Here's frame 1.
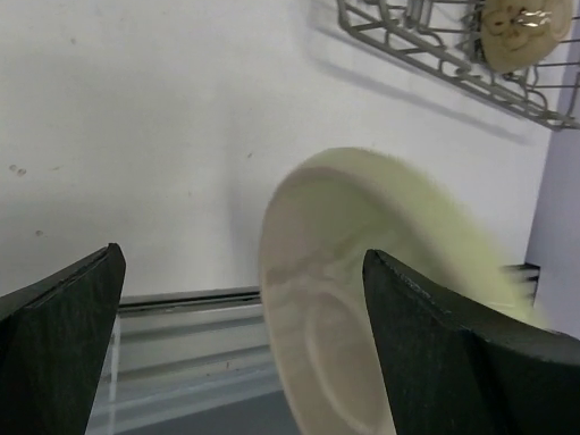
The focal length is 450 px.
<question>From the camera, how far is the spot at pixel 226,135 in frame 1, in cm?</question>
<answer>33.4 cm.</answer>
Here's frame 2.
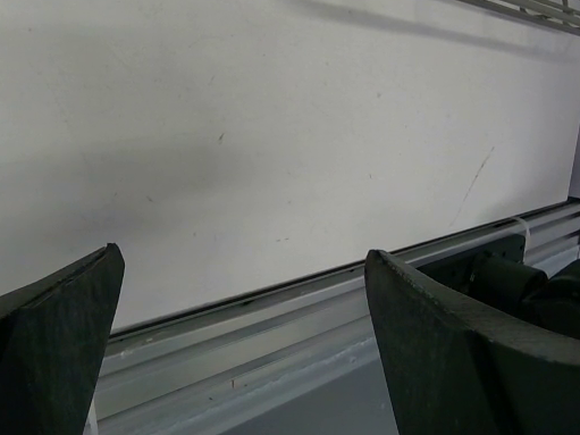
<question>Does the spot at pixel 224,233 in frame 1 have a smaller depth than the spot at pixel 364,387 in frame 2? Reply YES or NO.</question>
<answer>YES.</answer>
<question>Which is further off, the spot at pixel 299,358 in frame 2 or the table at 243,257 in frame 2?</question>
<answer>The spot at pixel 299,358 in frame 2.</answer>
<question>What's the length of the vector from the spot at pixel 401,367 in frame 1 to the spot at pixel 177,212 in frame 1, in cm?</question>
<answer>23.7 cm.</answer>
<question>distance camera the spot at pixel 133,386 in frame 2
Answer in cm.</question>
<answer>27.4 cm.</answer>
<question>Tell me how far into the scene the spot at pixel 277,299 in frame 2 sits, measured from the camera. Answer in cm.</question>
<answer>33.5 cm.</answer>
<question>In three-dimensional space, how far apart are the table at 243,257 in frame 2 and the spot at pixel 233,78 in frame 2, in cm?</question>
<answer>11.9 cm.</answer>
